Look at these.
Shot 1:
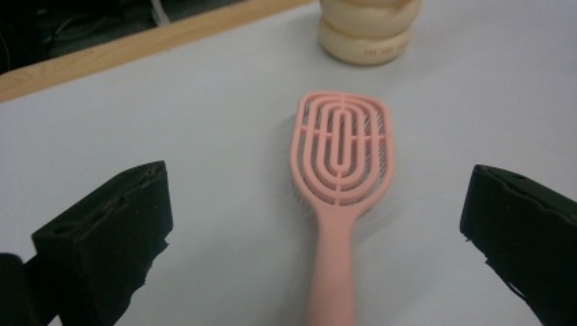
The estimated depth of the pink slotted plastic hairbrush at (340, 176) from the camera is 19.9 centimeters.
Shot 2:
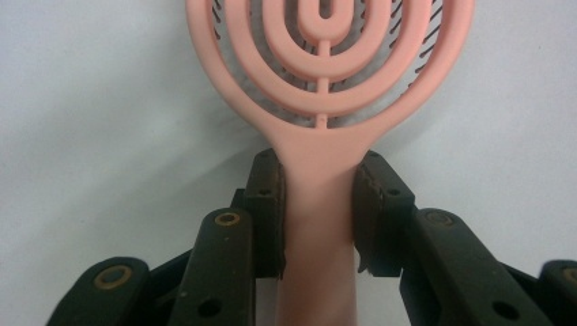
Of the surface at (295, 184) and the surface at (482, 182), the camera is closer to the surface at (295, 184).
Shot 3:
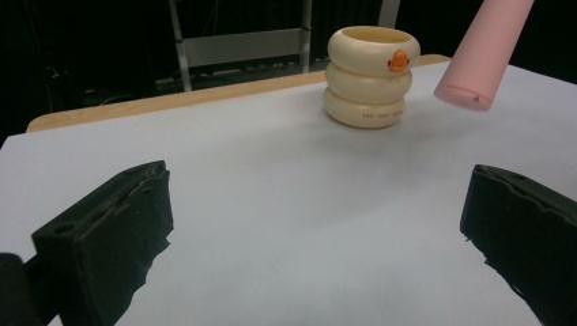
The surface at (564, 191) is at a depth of 27.0 centimeters.
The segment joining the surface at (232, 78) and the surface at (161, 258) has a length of 198.8 centimeters.
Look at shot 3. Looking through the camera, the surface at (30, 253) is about 20.1 centimeters away.
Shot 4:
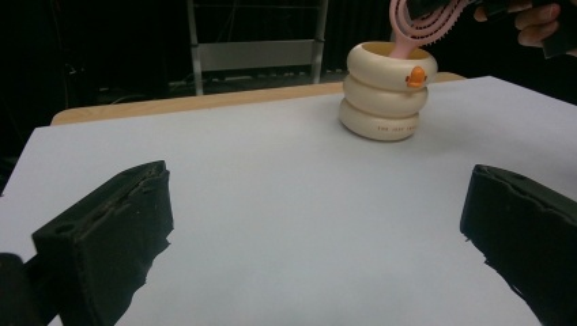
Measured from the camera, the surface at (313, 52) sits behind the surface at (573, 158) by 148.3 centimeters.
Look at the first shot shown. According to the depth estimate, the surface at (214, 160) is 24.8 centimeters from the camera.
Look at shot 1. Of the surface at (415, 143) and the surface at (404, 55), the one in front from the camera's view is the surface at (415, 143).
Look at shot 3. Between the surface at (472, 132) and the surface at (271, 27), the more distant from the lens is the surface at (271, 27).
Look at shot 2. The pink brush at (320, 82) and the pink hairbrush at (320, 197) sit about 2.9 centimeters from each other.
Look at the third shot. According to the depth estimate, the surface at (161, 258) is 20.1 centimeters from the camera.
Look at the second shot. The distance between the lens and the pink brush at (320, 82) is 7.0 centimeters.
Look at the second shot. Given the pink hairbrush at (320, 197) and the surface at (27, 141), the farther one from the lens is the surface at (27, 141).
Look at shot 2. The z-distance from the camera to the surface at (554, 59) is 10.9 centimeters.
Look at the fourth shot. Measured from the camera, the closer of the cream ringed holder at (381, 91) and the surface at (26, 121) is the cream ringed holder at (381, 91).
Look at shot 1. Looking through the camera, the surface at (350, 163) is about 20.5 centimeters away.
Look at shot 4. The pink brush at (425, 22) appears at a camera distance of 30.4 centimeters.
